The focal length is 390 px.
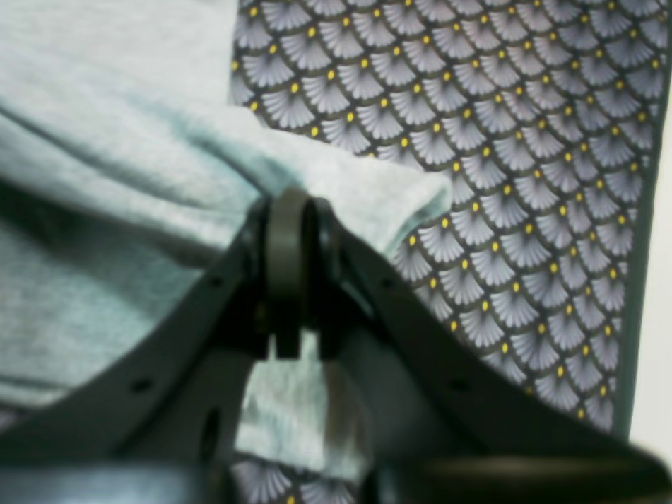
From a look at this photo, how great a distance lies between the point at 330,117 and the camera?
23.6 centimetres

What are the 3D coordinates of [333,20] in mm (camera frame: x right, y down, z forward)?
(-2, -147, 246)

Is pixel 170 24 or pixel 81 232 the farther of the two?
pixel 170 24

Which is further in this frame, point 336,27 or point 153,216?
point 336,27

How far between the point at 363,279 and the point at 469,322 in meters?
0.186

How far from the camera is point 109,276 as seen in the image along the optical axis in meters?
0.171

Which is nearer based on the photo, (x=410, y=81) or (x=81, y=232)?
(x=81, y=232)

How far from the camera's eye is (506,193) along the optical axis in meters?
0.272

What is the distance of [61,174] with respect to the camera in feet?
0.529

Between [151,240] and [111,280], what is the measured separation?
0.085 feet

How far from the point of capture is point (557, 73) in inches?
11.69

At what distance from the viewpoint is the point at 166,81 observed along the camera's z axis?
20.8 cm

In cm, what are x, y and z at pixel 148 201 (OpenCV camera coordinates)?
(-8.9, -2.4, 17.8)

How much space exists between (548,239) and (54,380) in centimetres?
29.9

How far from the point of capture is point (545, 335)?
26.5 cm

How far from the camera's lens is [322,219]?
0.103m

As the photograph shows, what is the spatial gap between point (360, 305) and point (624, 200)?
30.8cm

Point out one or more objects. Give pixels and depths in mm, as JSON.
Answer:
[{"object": "T-shirt", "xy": [27, 266], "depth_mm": 161}]
